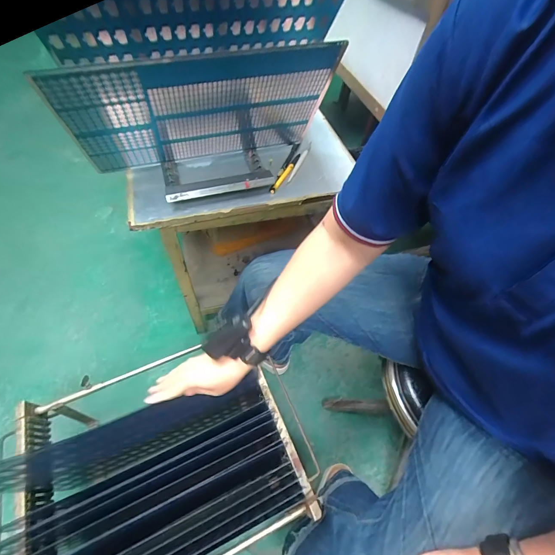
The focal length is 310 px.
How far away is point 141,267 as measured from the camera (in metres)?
1.102

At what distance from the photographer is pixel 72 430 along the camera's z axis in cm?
75.2

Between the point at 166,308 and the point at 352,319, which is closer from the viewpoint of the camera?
the point at 352,319

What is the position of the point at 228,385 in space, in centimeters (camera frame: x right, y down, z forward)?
(-6.9, 15.1, 43.7)

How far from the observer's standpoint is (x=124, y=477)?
629 millimetres

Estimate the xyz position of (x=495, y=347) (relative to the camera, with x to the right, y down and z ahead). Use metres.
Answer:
(0.197, 0.063, 0.285)

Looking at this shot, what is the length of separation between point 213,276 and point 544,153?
2.698ft

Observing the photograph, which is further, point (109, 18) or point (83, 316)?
point (83, 316)

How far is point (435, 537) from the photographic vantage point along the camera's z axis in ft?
1.179

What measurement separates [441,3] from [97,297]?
3.787 feet

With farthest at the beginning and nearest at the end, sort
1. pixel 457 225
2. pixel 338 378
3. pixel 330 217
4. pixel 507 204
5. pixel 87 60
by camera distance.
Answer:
pixel 338 378 → pixel 87 60 → pixel 330 217 → pixel 457 225 → pixel 507 204

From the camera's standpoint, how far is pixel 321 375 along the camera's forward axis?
915mm

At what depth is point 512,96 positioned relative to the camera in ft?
0.640

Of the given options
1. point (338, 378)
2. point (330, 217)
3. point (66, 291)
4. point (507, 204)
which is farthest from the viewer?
point (66, 291)

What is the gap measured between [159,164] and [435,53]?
0.507 meters

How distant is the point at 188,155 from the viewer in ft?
1.935

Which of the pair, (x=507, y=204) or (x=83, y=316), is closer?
(x=507, y=204)

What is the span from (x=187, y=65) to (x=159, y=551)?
2.552 feet

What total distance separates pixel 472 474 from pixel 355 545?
0.585 feet

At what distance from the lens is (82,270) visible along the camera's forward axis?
123.9 cm

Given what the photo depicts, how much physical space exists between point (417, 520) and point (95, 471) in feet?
1.982

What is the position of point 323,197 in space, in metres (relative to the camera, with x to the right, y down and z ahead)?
(0.090, -0.158, 0.612)

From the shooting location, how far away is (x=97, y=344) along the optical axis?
936 mm
